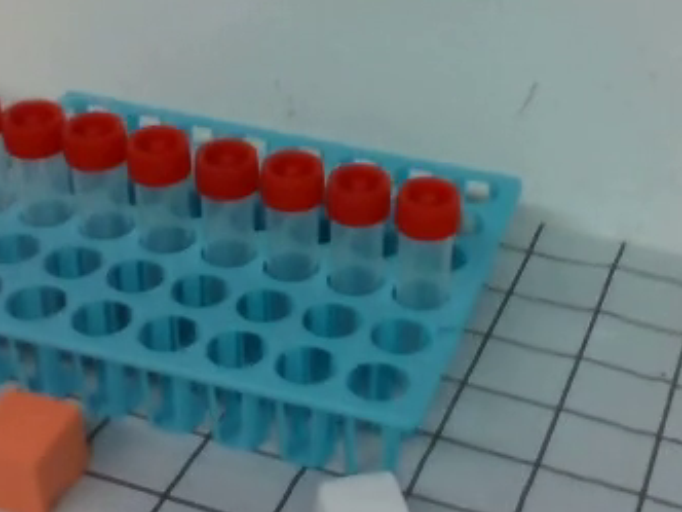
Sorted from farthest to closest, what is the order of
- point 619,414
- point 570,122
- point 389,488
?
1. point 570,122
2. point 619,414
3. point 389,488

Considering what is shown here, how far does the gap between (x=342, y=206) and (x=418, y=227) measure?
0.034m

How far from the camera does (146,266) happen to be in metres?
0.575

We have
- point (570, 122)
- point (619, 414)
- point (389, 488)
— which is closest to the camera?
point (389, 488)

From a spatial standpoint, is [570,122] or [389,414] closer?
[389,414]

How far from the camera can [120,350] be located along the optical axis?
1.725 feet

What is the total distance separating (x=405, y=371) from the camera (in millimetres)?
516

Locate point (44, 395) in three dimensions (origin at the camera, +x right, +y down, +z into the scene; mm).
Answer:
(-130, 61, 559)

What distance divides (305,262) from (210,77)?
214 millimetres

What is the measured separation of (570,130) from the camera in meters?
0.660

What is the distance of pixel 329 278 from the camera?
56.4cm

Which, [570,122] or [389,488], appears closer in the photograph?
[389,488]

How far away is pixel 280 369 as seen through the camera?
20.63 inches

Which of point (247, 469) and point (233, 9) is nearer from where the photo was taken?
point (247, 469)

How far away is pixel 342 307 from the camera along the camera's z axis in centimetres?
55.1

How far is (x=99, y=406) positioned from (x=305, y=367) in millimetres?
98

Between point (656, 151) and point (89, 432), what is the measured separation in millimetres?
321

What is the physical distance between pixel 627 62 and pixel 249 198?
0.707 ft

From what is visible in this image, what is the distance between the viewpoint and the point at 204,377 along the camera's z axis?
1.685ft

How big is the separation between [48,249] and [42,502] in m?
0.125

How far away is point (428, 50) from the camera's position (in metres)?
0.670

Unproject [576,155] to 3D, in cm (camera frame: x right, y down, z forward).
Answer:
(12.8, -5.5, 66.6)

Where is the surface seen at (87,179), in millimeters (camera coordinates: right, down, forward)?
(-117, -35, 580)
